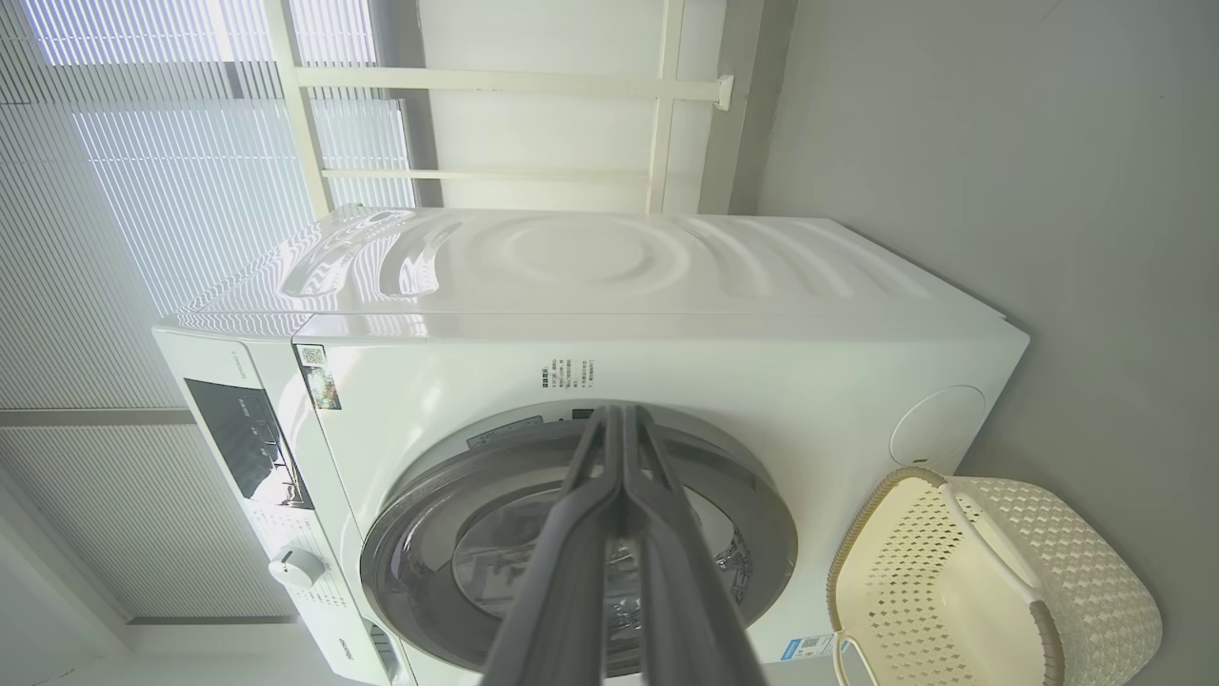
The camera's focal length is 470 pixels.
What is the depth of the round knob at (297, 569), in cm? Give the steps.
Physical size: about 5.3 cm
Edge pixels: (276, 554), (314, 581)
Size in pixels = sqrt((314 - 276)^2 + (581 - 554)^2) = 47 px
Depth = focal length * physical size / size in pixels = 470 * 5.3 / 47 = 53.0 cm
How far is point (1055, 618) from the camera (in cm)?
32.0
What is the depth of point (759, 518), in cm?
48.0
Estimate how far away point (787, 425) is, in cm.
47.5
